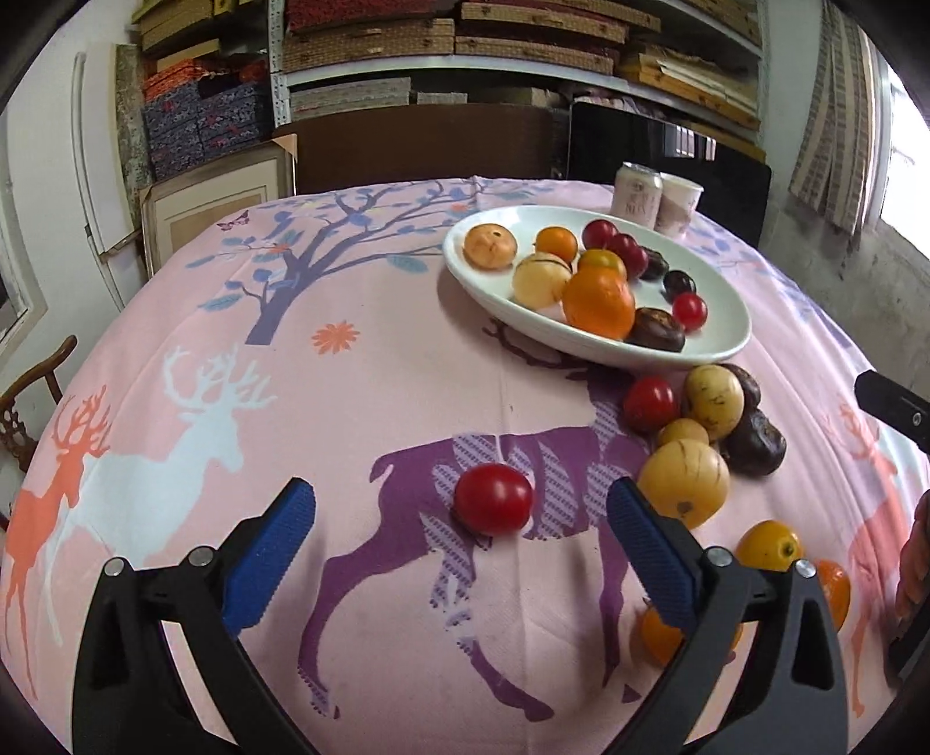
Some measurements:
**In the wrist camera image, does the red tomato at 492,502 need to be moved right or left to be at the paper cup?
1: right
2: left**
1: right

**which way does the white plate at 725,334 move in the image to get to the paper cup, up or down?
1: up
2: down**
1: up

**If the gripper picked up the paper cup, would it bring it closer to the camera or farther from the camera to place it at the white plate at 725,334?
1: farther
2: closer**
2: closer

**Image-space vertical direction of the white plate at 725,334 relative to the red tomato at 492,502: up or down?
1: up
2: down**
1: up

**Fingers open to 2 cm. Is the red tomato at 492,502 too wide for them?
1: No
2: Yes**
2: Yes

